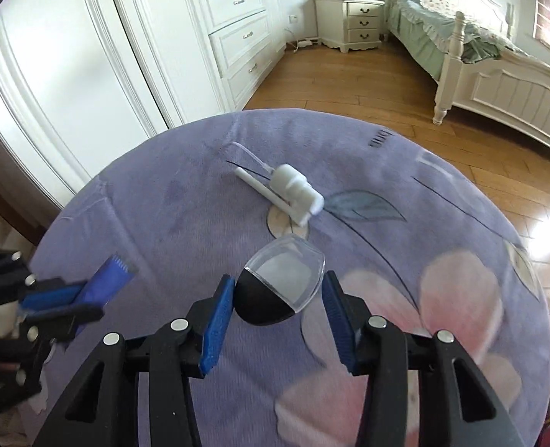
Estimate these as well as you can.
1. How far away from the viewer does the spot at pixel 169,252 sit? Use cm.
Depth: 17.1 centimetres.
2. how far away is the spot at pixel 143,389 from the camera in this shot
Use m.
Estimated at 0.114 metres.
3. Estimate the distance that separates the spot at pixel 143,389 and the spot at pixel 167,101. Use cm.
Close to 78.4 centimetres.
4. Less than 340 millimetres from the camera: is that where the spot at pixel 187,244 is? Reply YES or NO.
YES
